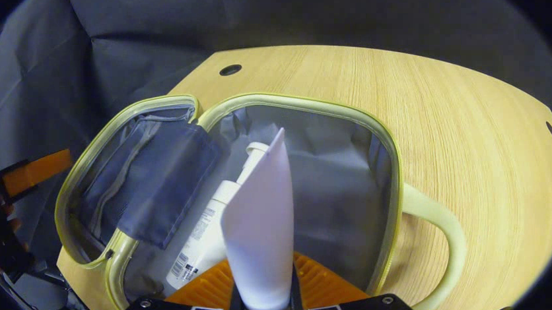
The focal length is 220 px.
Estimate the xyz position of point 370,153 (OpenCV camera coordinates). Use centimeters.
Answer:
(9.6, -0.2, 20.2)

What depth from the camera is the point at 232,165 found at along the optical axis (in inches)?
9.84

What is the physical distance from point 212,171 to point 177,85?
0.366m

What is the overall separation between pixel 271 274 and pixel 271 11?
489 mm

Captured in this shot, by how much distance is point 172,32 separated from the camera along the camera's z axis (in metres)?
0.439

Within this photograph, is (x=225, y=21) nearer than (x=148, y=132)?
No

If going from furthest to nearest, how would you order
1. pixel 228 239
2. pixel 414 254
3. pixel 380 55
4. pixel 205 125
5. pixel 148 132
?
pixel 380 55 → pixel 148 132 → pixel 205 125 → pixel 414 254 → pixel 228 239

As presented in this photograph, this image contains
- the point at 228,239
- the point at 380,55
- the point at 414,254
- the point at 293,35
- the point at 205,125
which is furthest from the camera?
the point at 293,35

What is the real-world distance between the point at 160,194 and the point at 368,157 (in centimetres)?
21.3

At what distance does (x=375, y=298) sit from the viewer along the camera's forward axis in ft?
0.212

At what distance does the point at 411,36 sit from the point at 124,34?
0.774 m

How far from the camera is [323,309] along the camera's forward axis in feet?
0.208

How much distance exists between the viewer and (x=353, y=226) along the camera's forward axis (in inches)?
7.38

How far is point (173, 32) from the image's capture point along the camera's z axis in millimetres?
439

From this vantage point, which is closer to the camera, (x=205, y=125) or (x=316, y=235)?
(x=316, y=235)

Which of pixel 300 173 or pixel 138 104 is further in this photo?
pixel 138 104

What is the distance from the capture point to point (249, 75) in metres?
0.405

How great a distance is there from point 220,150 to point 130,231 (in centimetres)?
14.9

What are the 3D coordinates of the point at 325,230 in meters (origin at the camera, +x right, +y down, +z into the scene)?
(0.050, 0.083, 0.192)

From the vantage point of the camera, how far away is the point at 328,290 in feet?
0.276

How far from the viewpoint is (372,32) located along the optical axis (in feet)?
1.106

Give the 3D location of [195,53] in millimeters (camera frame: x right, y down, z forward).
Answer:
(-228, -339, 519)

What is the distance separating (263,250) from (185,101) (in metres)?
0.266
